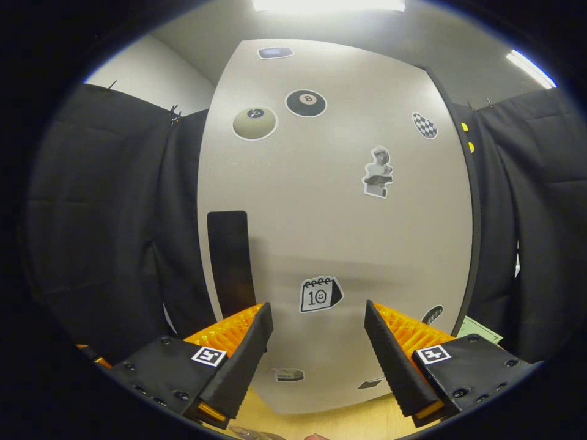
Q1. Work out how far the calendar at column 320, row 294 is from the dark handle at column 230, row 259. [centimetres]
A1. 8.7 cm

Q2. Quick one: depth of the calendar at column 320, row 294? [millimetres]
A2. 169 mm

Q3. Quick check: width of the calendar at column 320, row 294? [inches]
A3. 1.5 in

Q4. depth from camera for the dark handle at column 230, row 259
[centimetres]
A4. 14.7 cm

